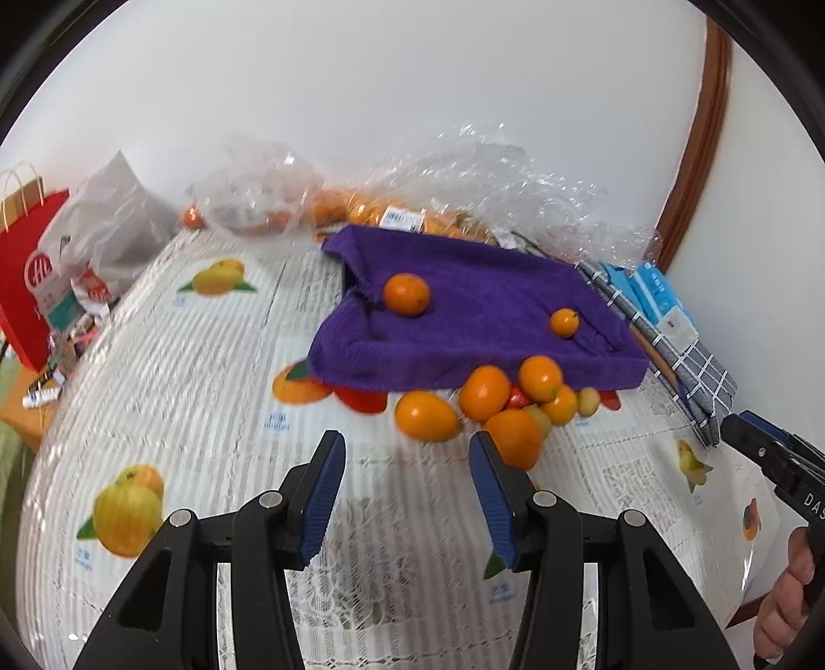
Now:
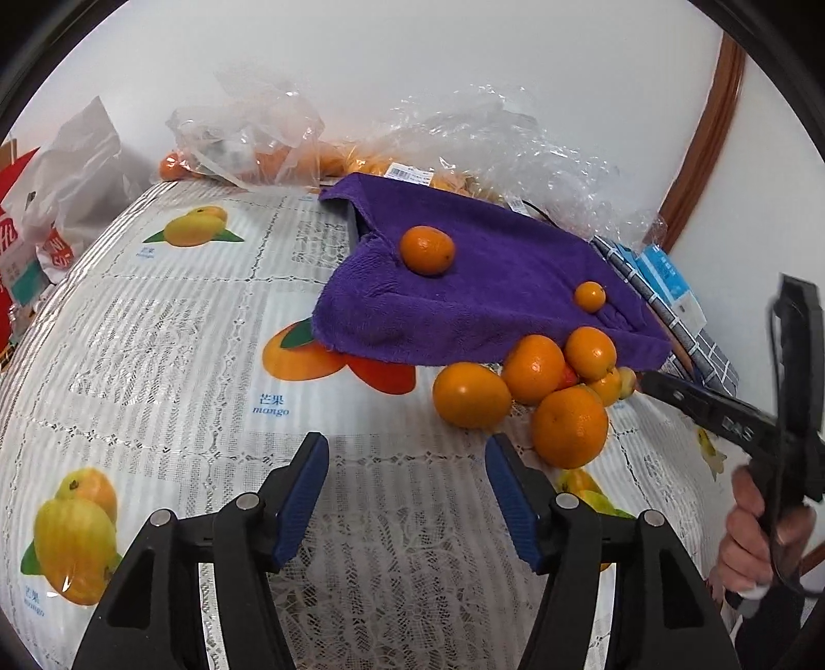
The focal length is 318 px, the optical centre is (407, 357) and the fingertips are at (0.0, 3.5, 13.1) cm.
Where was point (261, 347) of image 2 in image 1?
[271, 379]
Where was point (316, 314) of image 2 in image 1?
[310, 356]
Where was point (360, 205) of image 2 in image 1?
[351, 258]
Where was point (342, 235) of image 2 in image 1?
[339, 283]
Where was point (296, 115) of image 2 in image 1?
[296, 178]
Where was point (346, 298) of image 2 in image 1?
[330, 345]
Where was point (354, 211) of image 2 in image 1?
[344, 265]
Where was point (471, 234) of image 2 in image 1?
[457, 272]
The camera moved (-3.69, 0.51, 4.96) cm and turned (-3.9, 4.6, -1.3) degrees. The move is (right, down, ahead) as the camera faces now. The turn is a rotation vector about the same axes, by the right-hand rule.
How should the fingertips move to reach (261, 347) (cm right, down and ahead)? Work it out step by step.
In image 1: (271, 379)
Lens distortion: too large to triangulate
Estimated depth ≈ 15.4 cm
Right of the camera ≈ -7.6 cm
Down from the camera ≈ -0.6 cm
Offset = (right, down, depth) - fingertips = (-7.6, -0.6, 15.4) - (0.0, 3.5, 13.1) = (-7.6, -4.1, 2.3) cm
If I closed now, would that point be between the fingertips? no
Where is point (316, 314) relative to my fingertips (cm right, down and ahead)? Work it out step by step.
In image 1: (310, 356)
Lens distortion: small
Corrected for the turn = (310, 356) rotated by (3.9, -4.6, 1.3) degrees = (281, 331)
Parallax in x = 281 - 316 = -35 px
Pixels from centre = 281 - 407 = -126 px
Depth = (focal length × move right - pixels from centre × move ahead) / parallax = (318 × (-3.69) - (-126) × 4.96) / (-35) = (-1173.42 - (-624.96)) / (-35) = -548.46 / (-35) = 15.7 cm
Right of the camera ≈ -4.6 cm
Down from the camera ≈ -2.2 cm
Offset = (right, down, depth) - fingertips = (-4.6, -2.2, 15.7) - (0.0, 3.5, 13.1) = (-4.6, -5.7, 2.6) cm
If I closed now, would that point be between the fingertips? no
